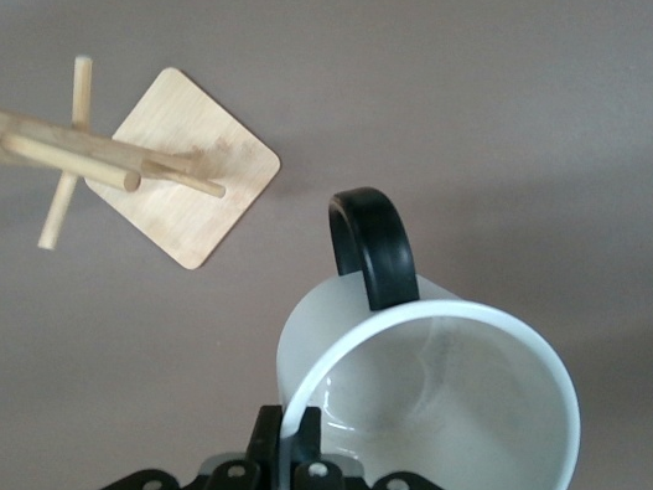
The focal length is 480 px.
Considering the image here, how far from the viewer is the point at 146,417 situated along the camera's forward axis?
1.853 feet

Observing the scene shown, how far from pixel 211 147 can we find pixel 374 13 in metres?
0.223

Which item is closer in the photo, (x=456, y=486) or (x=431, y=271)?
(x=456, y=486)

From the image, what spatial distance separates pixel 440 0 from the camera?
513 millimetres

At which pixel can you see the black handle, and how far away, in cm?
[372,247], 14.4 cm

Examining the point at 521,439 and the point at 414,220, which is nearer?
the point at 521,439

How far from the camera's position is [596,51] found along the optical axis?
1.684 feet

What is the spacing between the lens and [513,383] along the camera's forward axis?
0.182 m

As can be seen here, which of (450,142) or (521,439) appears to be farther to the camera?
(450,142)

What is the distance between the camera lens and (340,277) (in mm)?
186

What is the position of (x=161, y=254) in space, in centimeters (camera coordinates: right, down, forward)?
(-18.9, 1.2, 54.6)

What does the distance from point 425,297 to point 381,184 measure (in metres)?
0.398

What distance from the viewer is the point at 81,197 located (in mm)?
543

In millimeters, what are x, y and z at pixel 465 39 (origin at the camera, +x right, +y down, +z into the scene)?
(146, -216, 516)

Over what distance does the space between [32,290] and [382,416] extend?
0.495m

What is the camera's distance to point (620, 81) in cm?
51.5

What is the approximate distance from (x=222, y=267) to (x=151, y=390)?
6.84 inches

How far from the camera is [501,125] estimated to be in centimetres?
52.3
